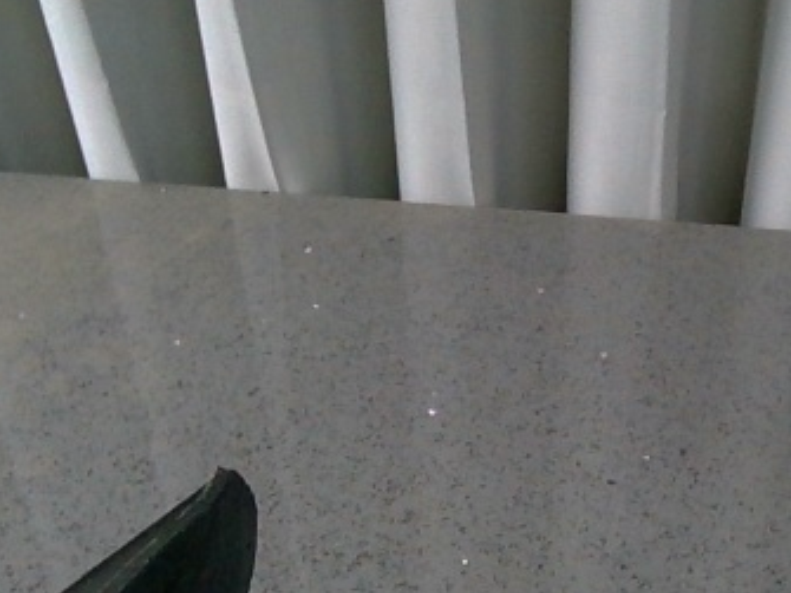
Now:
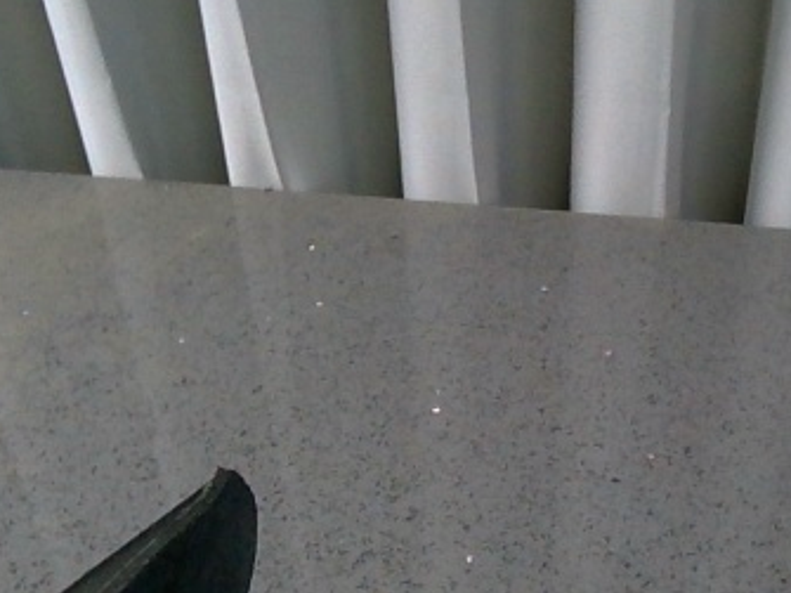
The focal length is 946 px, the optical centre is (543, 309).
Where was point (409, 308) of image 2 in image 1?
[406, 310]
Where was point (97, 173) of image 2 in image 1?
[94, 176]
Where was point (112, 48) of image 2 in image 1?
[108, 51]
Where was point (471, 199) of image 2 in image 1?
[467, 201]
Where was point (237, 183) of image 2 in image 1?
[233, 185]
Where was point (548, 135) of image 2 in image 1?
[545, 137]
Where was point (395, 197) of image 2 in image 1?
[392, 199]
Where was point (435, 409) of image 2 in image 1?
[431, 411]
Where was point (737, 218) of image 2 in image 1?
[734, 220]
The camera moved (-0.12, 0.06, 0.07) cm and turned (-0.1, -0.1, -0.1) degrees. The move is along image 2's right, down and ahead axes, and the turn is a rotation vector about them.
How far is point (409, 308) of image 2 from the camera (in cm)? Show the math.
Match in image 1: (406, 310)
Lens distortion: small
With the camera's turn undone = (406, 310) rotated by (0.1, 0.1, 0.1) degrees = (408, 308)
Parallax in x = 408 - 409 = -1 px, too small to triangulate
Estimated depth: about 58.1 cm
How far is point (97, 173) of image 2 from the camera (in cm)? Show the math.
Match in image 1: (94, 176)
Lens distortion: small
With the camera's turn undone = (94, 176) rotated by (0.1, 0.1, 0.1) degrees = (96, 174)
Parallax in x = 96 - 97 = -1 px, too small to triangulate
Estimated depth: about 74.4 cm
